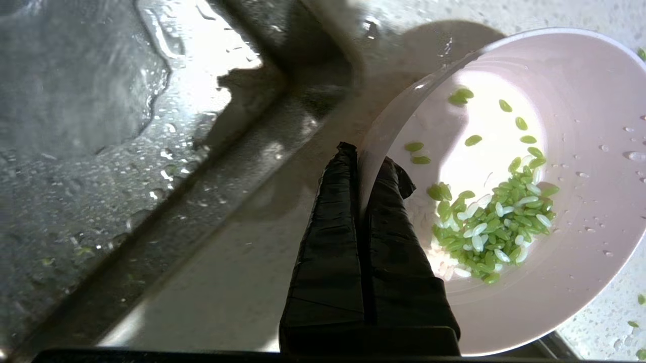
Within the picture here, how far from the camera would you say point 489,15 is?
175mm

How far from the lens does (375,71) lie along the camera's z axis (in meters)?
0.171

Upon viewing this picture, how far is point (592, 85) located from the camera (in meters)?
0.143

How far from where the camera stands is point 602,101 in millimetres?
148

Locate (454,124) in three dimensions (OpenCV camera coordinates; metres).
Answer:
(0.066, -0.032, 0.169)

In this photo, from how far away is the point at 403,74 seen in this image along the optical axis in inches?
6.85

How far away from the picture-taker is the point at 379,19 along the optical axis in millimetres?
164

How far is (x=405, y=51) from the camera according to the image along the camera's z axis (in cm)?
17.0

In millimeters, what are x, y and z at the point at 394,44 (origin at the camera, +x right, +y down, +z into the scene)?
(35, -72, 168)

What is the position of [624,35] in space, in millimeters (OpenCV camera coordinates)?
(177, -89, 195)

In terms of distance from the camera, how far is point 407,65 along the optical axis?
0.173 m

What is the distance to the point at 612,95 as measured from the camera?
0.473ft
